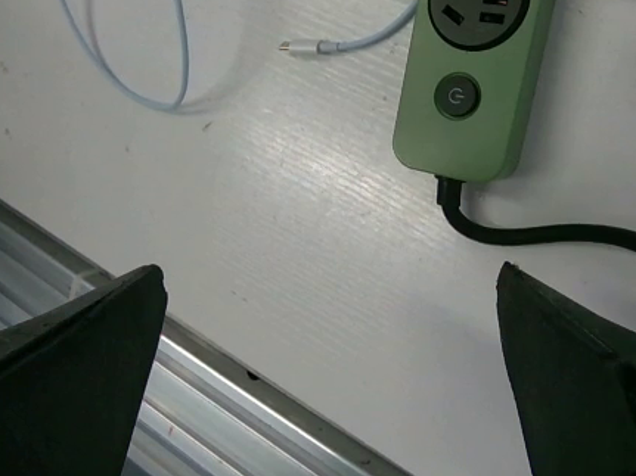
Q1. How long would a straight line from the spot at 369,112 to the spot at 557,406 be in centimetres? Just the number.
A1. 17.9

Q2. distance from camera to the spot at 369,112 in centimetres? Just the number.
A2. 25.9

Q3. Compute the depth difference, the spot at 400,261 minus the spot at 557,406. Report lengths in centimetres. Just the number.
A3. 16.0

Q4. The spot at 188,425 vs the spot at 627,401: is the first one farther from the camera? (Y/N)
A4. Y

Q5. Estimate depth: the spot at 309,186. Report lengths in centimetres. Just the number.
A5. 28.0

